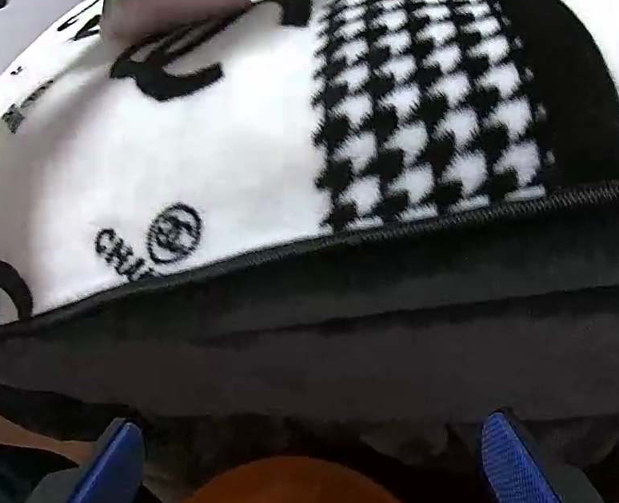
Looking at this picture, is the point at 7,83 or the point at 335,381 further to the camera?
the point at 7,83

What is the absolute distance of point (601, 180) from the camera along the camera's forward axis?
0.426 feet

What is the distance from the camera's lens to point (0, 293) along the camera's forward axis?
0.730 ft

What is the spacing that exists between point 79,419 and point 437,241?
0.418m

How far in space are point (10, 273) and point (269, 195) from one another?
0.151 m

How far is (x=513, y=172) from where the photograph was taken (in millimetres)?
141

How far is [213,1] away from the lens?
0.238m

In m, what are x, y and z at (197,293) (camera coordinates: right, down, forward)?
(-0.042, 0.016, 0.181)

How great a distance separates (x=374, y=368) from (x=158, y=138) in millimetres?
137

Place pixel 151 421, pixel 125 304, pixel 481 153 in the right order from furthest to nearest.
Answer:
pixel 151 421
pixel 125 304
pixel 481 153

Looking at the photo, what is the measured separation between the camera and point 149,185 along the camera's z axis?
0.646 ft

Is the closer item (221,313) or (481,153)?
(481,153)

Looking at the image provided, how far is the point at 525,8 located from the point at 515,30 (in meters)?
0.018

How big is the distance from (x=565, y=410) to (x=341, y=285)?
139 millimetres

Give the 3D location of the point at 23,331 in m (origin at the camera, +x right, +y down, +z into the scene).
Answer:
(-0.143, 0.037, 0.214)

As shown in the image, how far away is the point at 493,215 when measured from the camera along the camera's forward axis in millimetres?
140

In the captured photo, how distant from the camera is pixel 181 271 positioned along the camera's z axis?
0.181 metres

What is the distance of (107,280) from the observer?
19.6 centimetres

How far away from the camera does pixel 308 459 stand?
1.162ft

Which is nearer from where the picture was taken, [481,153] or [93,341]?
[481,153]

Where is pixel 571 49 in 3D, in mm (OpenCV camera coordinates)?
(88, -71, 141)

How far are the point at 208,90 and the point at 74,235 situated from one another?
3.50 inches

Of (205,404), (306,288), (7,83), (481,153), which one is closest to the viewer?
(481,153)
